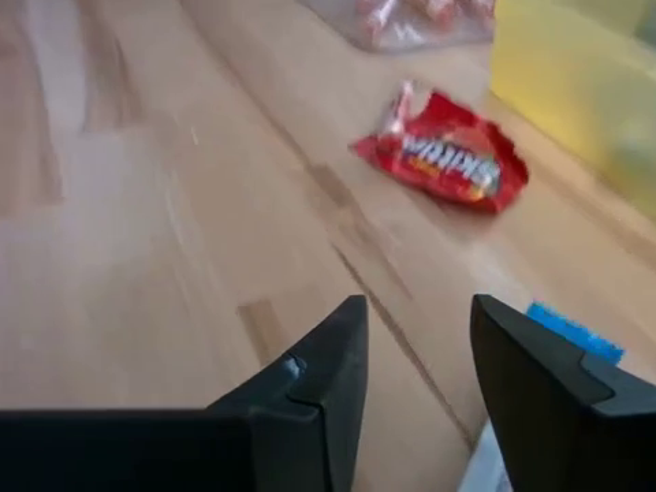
The red packet: how far in front of the fingers, along the direction the hand points (centimeters)? Number only. 13.2
Where do I need to move, side to side and up and down, to be pointing at the red packet (centimeters)? right by 1.6, then up by 2.1
